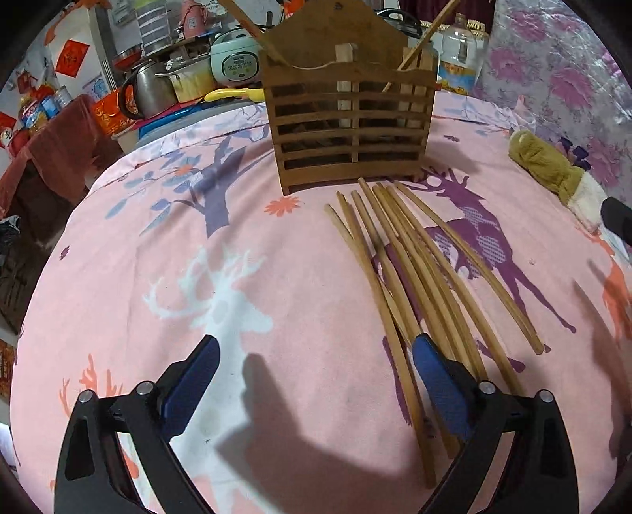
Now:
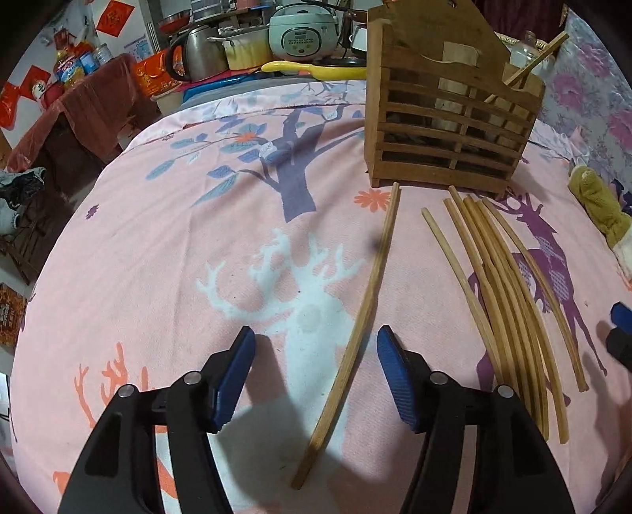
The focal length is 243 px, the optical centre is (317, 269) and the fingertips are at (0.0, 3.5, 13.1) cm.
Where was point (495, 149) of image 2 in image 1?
[397, 132]
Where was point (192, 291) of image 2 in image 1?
[139, 304]
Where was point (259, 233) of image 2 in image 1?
[187, 250]
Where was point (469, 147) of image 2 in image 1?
[368, 138]
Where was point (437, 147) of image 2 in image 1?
[336, 145]
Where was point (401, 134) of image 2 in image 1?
[298, 142]
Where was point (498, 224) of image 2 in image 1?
[411, 203]
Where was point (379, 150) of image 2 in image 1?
[280, 160]
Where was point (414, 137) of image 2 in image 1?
[312, 141]
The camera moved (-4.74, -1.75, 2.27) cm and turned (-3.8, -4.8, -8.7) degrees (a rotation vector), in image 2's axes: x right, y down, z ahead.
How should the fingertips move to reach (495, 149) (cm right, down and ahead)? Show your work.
Match in image 1: (397, 132)
Lens distortion: too large to triangulate
Estimated depth ≈ 14.5 cm
Right of the camera ≈ 15.1 cm
Down from the camera ≈ -10.1 cm
Offset = (right, down, depth) − fingertips = (15.1, -10.1, 14.5) − (0.0, 3.5, 13.1) = (15.1, -13.6, 1.4) cm
Between the fingers? no
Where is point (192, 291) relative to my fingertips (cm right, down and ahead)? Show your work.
Match in image 1: (139, 304)
Lens distortion: large, but it has little effect on this depth
Without the rotation = (139, 304) rotated by (3.8, 4.8, 8.7) degrees = (167, 262)
Disparity in y = 262 − 291 = -29 px
Pixels from centre = 262 − 269 = -7 px
Depth = (focal length × move down − pixels from centre × move ahead) / disparity = (243 × (-1.75) − (-7) × 2.27) / (-29) = (-425.25 − (-15.89)) / (-29) = -409.36 / (-29) = 14.1 cm
Right of the camera ≈ -7.9 cm
Down from the camera ≈ 1.4 cm
Offset = (right, down, depth) − fingertips = (-7.9, 1.4, 14.1) − (0.0, 3.5, 13.1) = (-7.9, -2.1, 1.0) cm
Between the fingers? no
